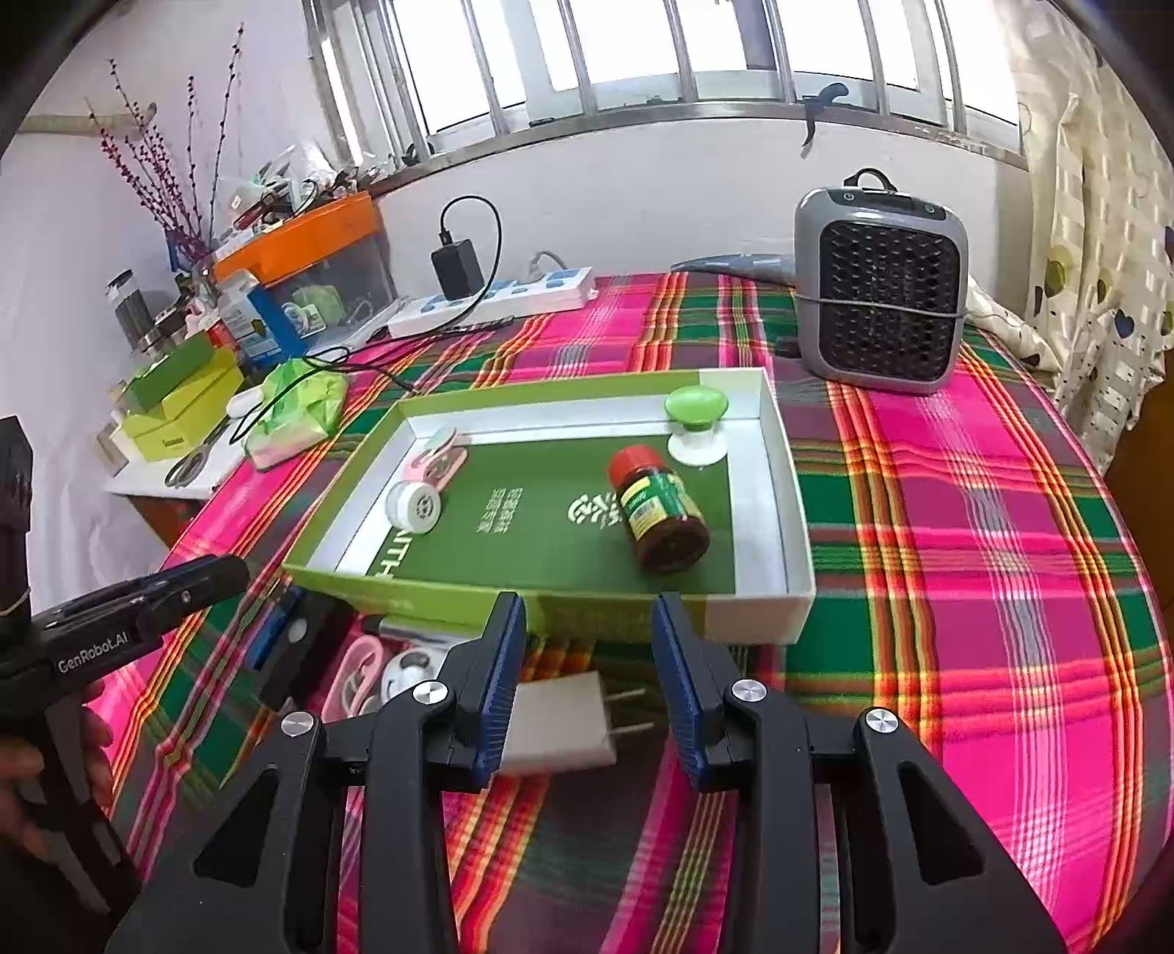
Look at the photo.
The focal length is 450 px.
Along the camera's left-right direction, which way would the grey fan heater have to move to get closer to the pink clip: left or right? left
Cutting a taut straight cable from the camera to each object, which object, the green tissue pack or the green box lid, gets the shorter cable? the green box lid
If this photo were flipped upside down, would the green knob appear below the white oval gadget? yes
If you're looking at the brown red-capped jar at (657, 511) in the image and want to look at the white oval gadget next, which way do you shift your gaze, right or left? left
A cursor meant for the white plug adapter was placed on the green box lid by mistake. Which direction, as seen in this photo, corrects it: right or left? left
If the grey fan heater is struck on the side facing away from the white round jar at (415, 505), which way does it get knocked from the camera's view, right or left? left
